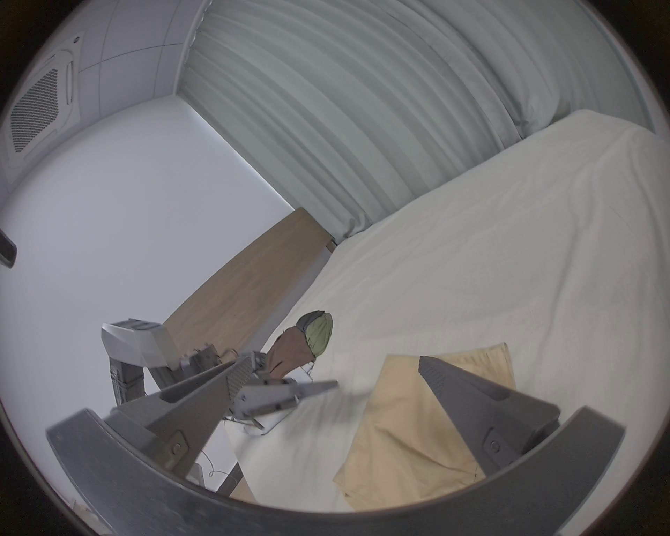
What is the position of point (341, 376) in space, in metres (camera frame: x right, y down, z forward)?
(0.019, 0.259, 0.398)

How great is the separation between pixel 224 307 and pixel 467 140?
1.63 metres

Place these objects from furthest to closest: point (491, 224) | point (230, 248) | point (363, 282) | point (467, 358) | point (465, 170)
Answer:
point (230, 248), point (465, 170), point (363, 282), point (491, 224), point (467, 358)

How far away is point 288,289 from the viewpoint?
1179mm

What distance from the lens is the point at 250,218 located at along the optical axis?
4.115ft

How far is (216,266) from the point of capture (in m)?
1.00

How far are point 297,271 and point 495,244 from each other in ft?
3.72

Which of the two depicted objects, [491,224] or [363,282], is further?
[363,282]

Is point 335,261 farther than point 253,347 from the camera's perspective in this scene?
Yes

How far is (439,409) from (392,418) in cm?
7.2

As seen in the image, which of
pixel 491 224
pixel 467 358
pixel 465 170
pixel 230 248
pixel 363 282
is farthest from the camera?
pixel 230 248

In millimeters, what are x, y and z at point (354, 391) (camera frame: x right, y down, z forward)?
(44, 257, 337)

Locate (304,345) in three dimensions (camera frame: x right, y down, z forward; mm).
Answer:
(-96, 253, 568)

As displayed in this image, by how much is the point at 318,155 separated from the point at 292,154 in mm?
224

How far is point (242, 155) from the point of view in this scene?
4.281 feet

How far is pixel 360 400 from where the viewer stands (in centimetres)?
30.9

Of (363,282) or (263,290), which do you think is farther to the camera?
(263,290)

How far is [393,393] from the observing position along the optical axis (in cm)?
24.5

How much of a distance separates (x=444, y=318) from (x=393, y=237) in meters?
0.58

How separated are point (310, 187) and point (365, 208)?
45.7cm

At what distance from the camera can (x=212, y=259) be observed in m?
1.00

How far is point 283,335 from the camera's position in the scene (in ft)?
2.28

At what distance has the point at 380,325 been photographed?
0.44 m
